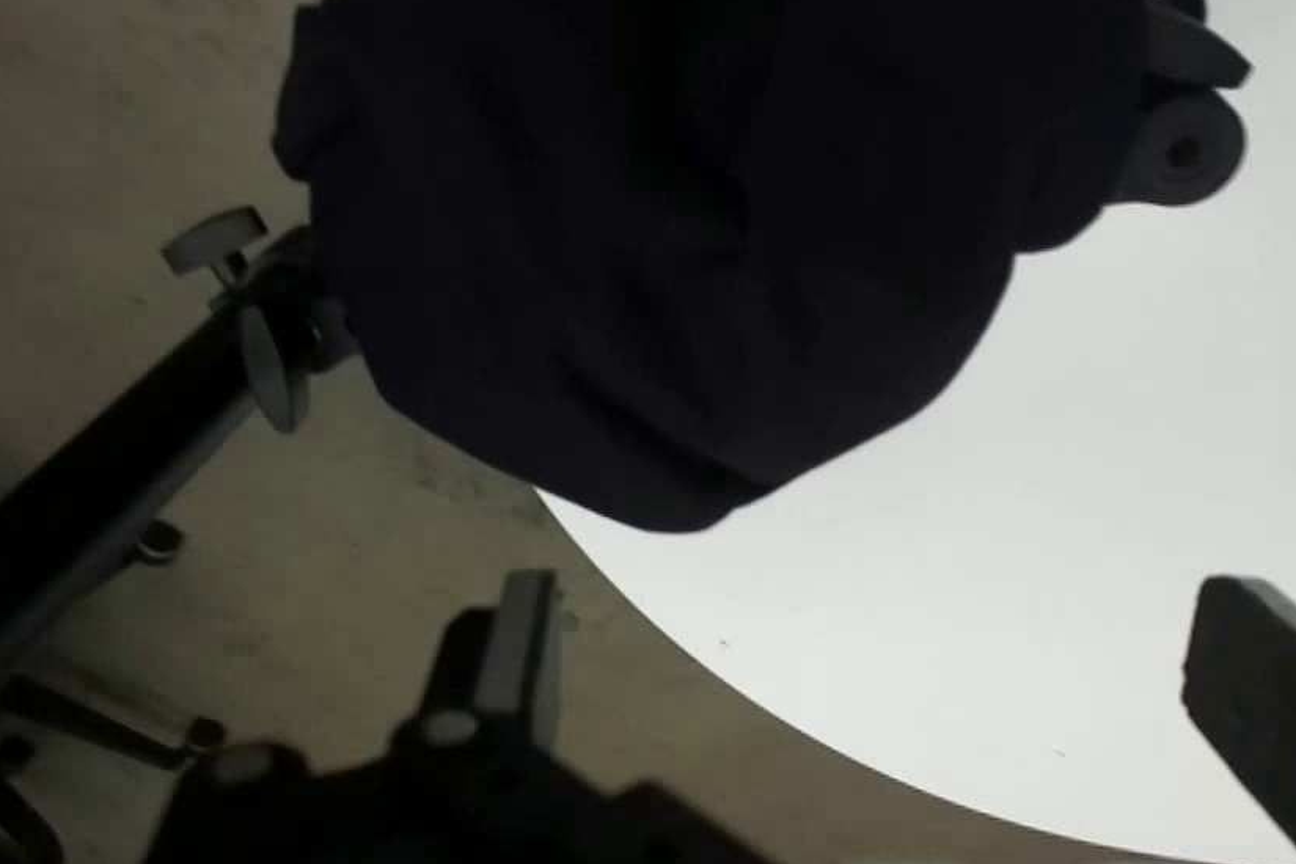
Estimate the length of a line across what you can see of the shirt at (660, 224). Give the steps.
Real size ≈ 18.1 cm
Endpoints: (311, 224), (1090, 224)
Size in pixels = 1090 - 311 = 779 px
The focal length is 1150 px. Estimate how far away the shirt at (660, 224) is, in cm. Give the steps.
Distance = focal length * real size / size in pixels = 1150 * 18.1 / 779 = 26.7 cm
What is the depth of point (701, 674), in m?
1.62
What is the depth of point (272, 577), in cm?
178.4
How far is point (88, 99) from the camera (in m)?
1.42
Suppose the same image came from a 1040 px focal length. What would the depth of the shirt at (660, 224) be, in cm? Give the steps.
Distance = focal length * real size / size in pixels = 1040 * 18.1 / 779 = 24.2 cm
